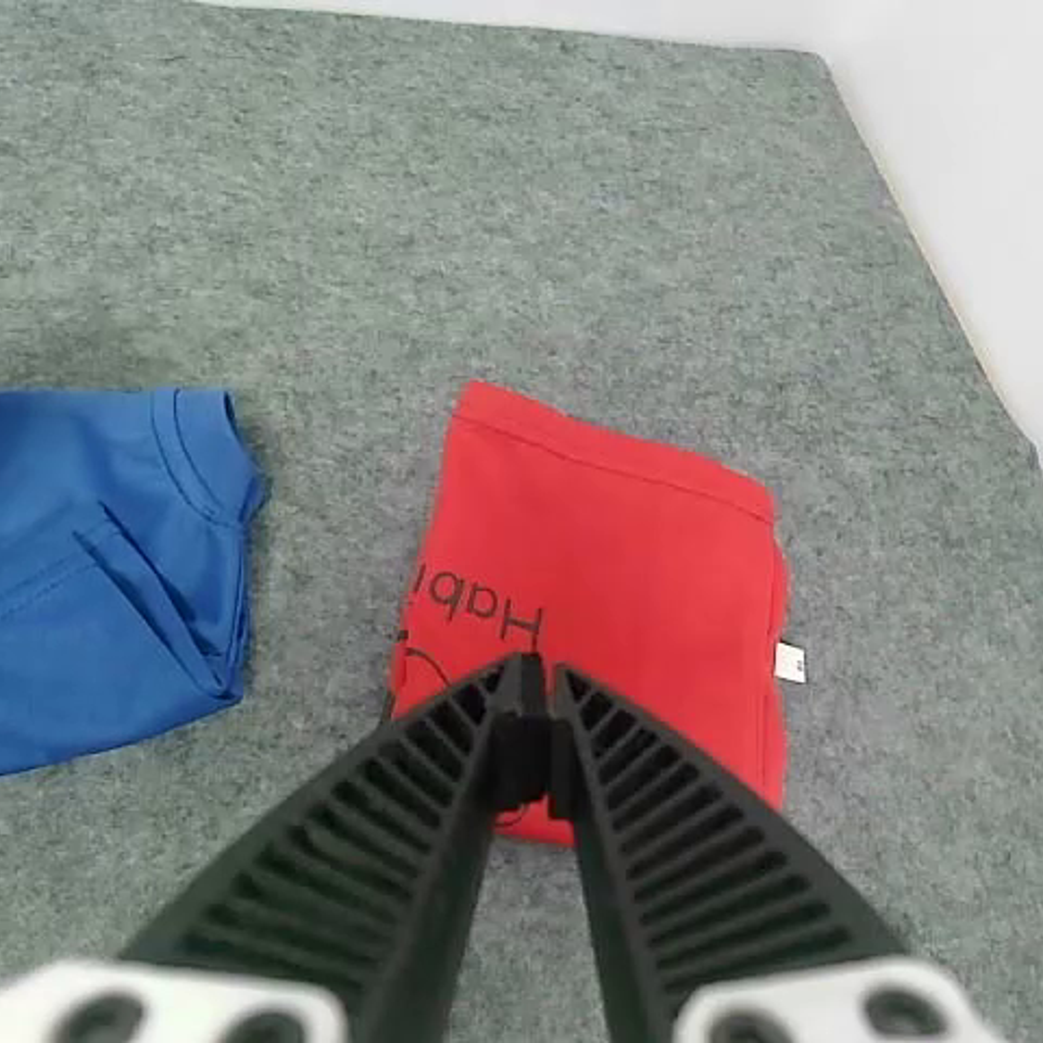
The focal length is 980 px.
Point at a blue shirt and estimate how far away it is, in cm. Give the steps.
Position in the image: (72, 522)
Edges: (79, 392), (79, 752)
Span in the image = 752 - 392 = 360 px
Physical span ≈ 12.3 cm
Distance = focal length · physical span / span in the image = 980 · 12.3 / 360 = 33.5 cm
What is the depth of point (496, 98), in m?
0.508
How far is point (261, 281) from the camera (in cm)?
41.3
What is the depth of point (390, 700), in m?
0.352
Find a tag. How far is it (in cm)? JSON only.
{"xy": [787, 657], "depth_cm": 40.3}
